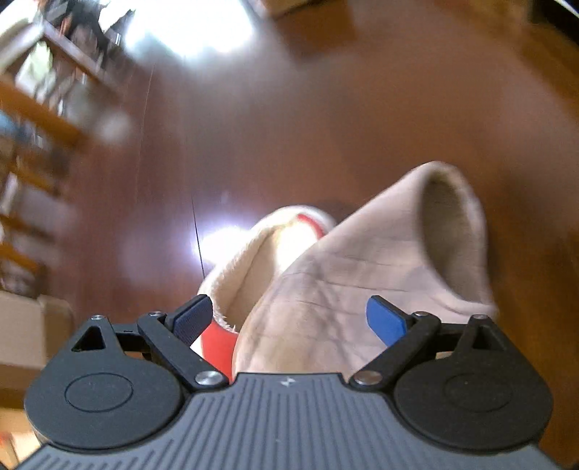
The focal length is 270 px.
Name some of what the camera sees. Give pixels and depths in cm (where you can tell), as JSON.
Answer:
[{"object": "beige slipper", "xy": [362, 282]}, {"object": "red-and-grey sneaker", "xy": [216, 343], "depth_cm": 19.6}]

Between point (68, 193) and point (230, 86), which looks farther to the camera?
point (68, 193)

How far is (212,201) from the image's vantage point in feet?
1.20

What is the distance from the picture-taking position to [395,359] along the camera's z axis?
0.07m

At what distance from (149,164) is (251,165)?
0.25m

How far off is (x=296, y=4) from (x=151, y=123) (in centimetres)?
45.2

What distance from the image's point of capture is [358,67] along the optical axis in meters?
0.35

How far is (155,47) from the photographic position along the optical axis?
73.9cm

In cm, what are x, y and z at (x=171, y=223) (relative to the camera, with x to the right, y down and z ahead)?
(-18.1, -2.1, 38.5)

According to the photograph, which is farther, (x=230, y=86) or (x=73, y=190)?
(x=73, y=190)

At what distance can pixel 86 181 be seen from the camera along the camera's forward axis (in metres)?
0.58

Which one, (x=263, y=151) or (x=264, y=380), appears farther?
(x=263, y=151)

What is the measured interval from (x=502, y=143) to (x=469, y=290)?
0.614 feet

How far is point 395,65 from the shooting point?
0.32 metres

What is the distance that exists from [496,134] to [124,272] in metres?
0.59

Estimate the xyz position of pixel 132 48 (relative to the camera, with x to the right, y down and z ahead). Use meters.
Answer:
(-0.780, -0.933, 0.921)

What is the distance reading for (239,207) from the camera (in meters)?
0.34

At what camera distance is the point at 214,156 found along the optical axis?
1.285ft
